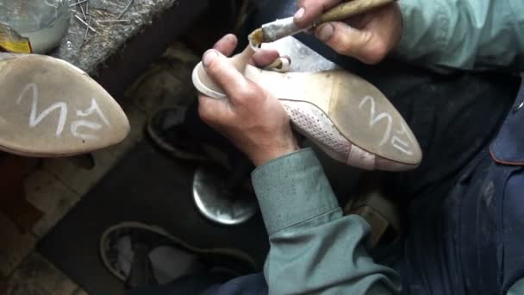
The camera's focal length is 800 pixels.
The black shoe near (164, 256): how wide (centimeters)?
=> 8.4 centimeters.
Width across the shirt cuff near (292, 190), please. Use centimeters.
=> 8.4 centimeters.
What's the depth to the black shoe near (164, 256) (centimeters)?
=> 129.2 centimeters.
